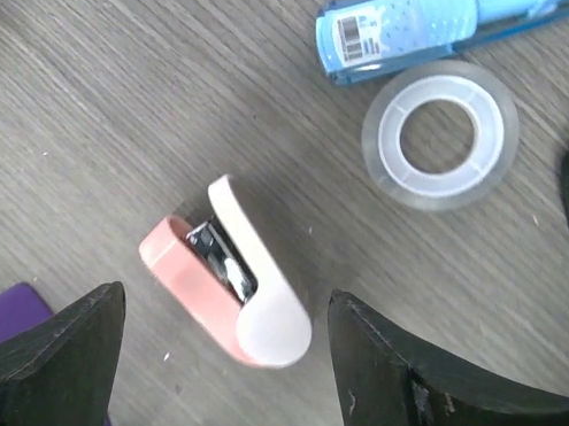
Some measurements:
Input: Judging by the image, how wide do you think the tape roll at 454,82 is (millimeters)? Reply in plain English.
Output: The tape roll at 454,82 is roughly 50 mm across.
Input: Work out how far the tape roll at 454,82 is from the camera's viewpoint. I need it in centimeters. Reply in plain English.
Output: The range from the camera to the tape roll at 454,82 is 16.3 cm.
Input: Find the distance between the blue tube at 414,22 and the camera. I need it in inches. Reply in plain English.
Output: Looking through the camera, the blue tube at 414,22 is about 6.1 in away.
